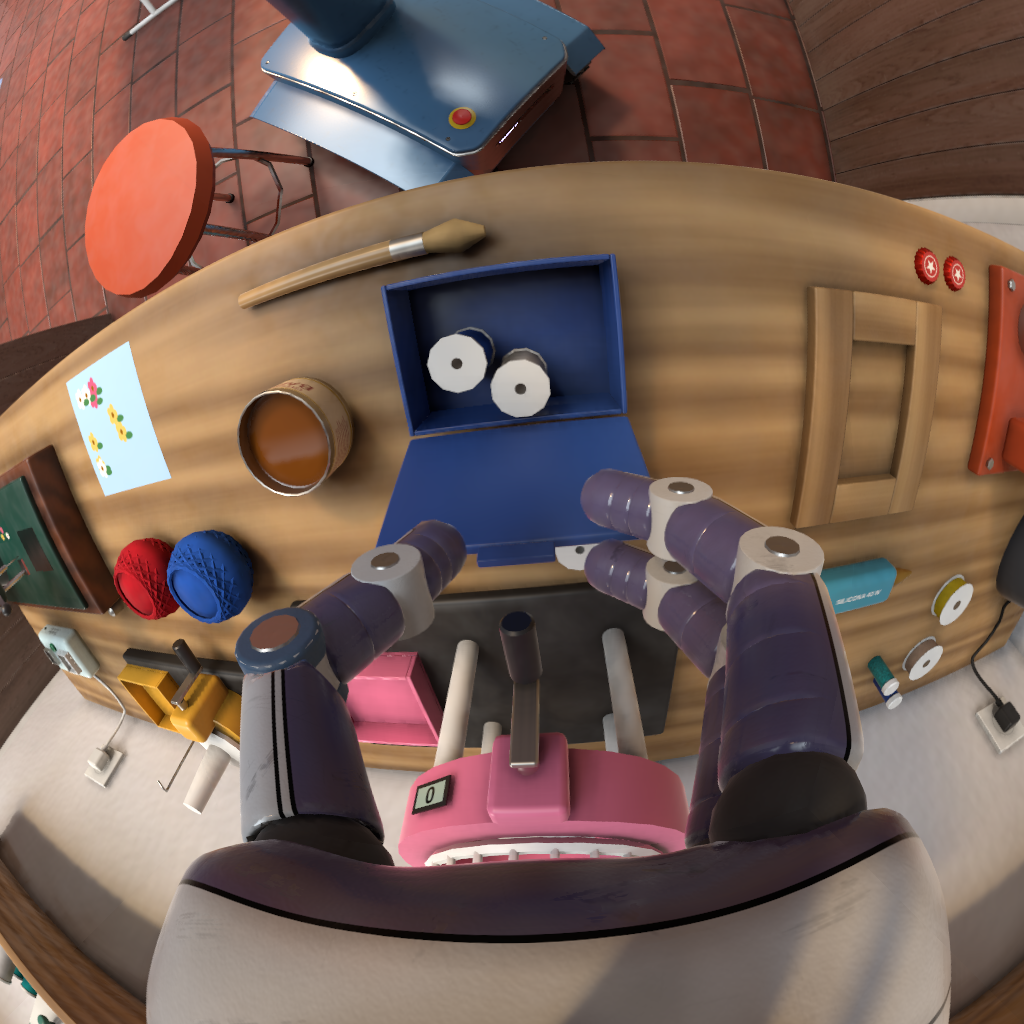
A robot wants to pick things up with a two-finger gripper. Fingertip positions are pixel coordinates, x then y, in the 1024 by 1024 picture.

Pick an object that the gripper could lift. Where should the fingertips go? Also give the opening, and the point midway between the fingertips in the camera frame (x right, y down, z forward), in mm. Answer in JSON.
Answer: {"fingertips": [[791, 413], [850, 411]], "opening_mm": 56, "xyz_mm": [223, -71, 252]}

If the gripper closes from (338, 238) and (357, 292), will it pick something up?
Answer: Yes

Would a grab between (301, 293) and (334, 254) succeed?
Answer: No

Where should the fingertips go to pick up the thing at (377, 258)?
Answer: [[346, 238], [355, 291]]

